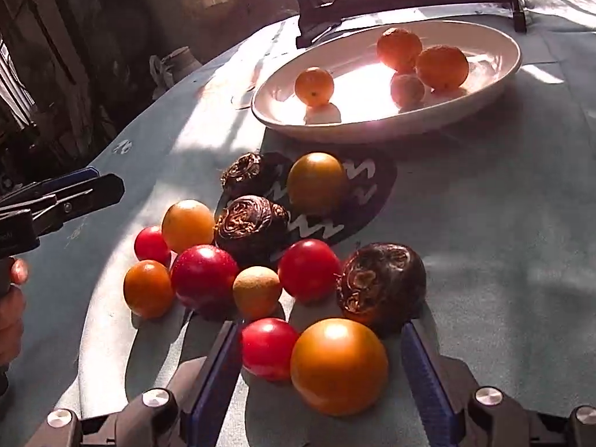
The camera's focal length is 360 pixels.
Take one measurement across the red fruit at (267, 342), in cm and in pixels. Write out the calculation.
Real size ≈ 2.8 cm
Endpoints: (260, 377), (273, 317)
Size in the image = √((273 - 260)² + (377 - 317)²) = 61 px
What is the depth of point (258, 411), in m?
0.147
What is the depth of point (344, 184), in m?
0.214
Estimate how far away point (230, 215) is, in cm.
22.1
